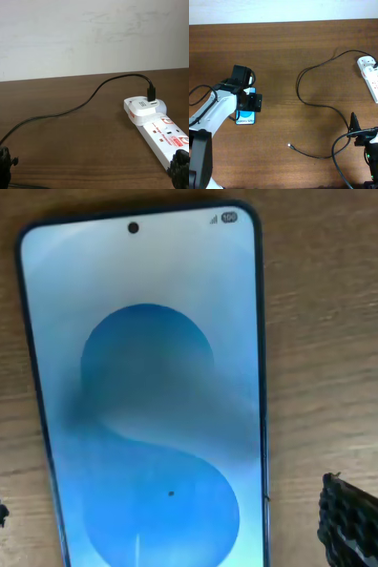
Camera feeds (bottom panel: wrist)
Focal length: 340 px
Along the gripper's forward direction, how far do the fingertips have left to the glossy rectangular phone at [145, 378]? 0.032 metres
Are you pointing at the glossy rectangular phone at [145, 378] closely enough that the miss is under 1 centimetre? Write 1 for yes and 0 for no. 0
